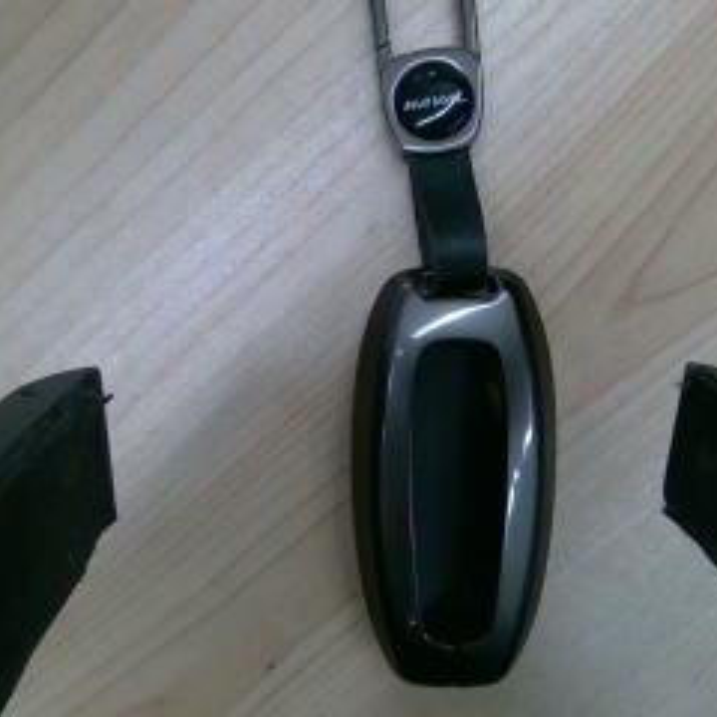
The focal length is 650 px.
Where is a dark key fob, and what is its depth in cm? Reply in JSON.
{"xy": [452, 383], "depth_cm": 12.7}
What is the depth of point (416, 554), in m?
0.129
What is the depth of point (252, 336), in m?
0.145
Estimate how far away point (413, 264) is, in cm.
14.2
